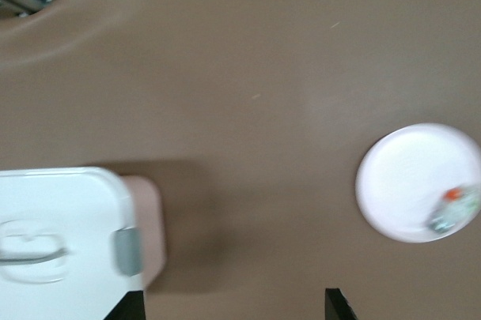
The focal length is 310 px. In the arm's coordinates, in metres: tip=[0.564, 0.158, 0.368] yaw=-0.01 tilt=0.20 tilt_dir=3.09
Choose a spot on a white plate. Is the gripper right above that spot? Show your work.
White plate: pixel (421, 160)
Going straight down, the gripper lands at: (289, 194)
Offset right in the picture: about 0.210 m
Offset up in the picture: about 0.056 m
Picture right, in the arm's axes = (cos(yaw), sin(yaw)) = (cos(-0.01), sin(-0.01)) = (1.000, -0.010)
Picture up, in the arm's axes = (-sin(yaw), cos(yaw)) = (0.010, 1.000)
Move = offset right * picture right + offset up * picture up = 0.210 * (1.000, -0.010) + 0.056 * (0.010, 1.000) = (0.211, 0.054) m
Target = tip + move = (0.564, 0.158) + (0.211, 0.054) = (0.775, 0.212) m
Distance to move = sqrt(0.211^2 + 0.054^2) = 0.218 m
Lined up (within 0.02 m)? 0.218 >= 0.02, so no
